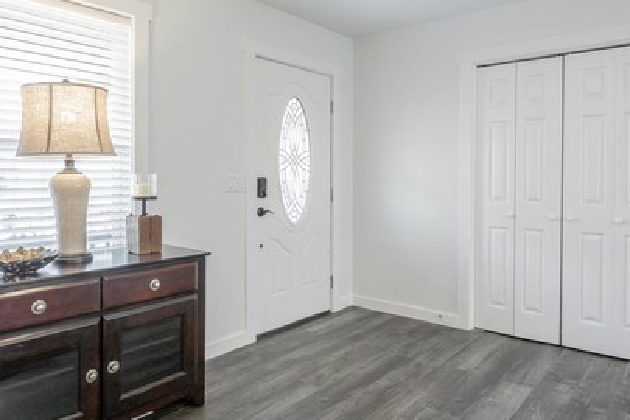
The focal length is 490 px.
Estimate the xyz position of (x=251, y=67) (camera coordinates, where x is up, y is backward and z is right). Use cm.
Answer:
(103, -351, -46)

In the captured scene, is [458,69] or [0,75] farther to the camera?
[458,69]

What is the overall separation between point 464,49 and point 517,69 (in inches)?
17.4

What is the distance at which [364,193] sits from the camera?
4509 millimetres

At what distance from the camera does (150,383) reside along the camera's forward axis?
93.7 inches

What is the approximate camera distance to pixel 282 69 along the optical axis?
3.82 metres

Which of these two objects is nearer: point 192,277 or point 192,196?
point 192,277

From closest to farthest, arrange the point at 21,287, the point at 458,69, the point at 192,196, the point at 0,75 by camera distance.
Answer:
the point at 21,287
the point at 0,75
the point at 192,196
the point at 458,69

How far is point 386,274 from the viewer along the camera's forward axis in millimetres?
4403

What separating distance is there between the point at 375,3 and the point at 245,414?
2.89m

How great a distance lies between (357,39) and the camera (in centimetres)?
446

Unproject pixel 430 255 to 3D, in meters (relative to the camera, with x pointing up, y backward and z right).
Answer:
(-0.38, -4.12, 0.96)

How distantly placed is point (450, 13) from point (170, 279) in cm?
292

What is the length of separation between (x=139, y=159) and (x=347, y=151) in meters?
2.14

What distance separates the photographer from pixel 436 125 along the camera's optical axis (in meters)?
4.02

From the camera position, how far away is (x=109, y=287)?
220cm

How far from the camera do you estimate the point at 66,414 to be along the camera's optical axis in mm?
2067

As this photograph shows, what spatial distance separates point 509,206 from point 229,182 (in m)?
2.10

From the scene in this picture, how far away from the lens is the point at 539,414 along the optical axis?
101 inches

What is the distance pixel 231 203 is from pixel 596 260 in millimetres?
2552

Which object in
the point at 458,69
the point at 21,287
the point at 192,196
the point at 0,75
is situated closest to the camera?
the point at 21,287

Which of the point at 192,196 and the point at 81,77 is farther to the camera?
the point at 192,196

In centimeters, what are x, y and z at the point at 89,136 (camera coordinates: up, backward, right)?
(33, -215, -100)
